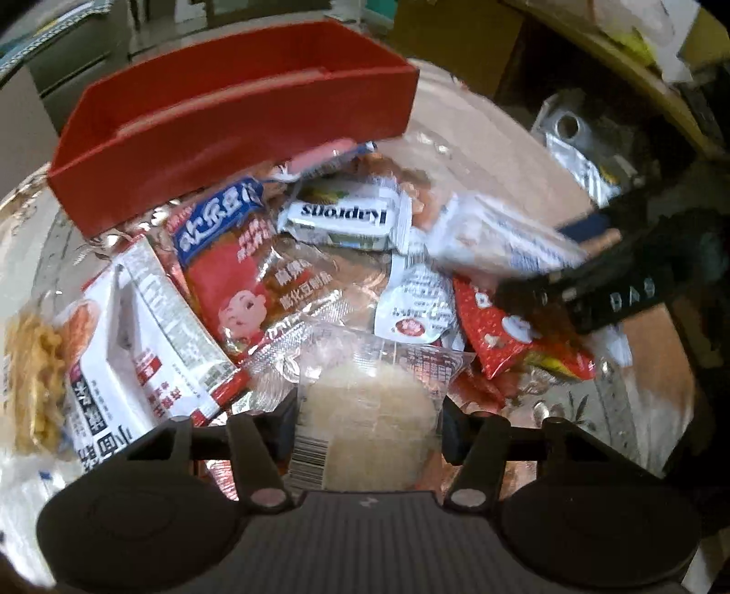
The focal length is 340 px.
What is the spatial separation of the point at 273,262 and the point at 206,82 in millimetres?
288

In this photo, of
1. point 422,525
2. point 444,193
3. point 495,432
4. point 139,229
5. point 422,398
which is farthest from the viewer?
point 444,193

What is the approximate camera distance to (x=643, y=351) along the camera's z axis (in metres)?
0.222

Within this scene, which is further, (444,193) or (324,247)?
(444,193)

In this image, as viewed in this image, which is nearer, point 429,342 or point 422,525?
point 422,525

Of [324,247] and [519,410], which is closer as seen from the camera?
[519,410]

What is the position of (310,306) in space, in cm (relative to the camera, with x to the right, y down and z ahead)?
(-3.0, -0.6, 17.7)

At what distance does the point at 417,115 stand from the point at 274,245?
226mm

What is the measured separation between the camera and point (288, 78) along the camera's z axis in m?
0.312

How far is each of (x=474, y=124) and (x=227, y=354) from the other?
320 mm

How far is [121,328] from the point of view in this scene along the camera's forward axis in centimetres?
15.0

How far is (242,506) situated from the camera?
0.185 feet

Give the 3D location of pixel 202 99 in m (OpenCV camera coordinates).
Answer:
(-0.182, -0.239, 0.283)

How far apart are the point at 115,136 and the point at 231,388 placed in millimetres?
323

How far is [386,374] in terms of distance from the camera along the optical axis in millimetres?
136

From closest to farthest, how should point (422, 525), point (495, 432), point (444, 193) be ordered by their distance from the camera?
point (422, 525) < point (495, 432) < point (444, 193)

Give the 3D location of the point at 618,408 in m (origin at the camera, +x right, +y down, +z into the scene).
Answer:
(0.189, 0.068, 0.199)

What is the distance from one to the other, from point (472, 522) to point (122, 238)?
0.264 meters

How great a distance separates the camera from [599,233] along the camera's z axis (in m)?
0.201

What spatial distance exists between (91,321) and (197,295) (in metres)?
0.064

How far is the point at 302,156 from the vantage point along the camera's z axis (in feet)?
0.624

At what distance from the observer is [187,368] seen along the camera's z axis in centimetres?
15.4

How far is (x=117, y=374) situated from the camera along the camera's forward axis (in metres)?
0.129
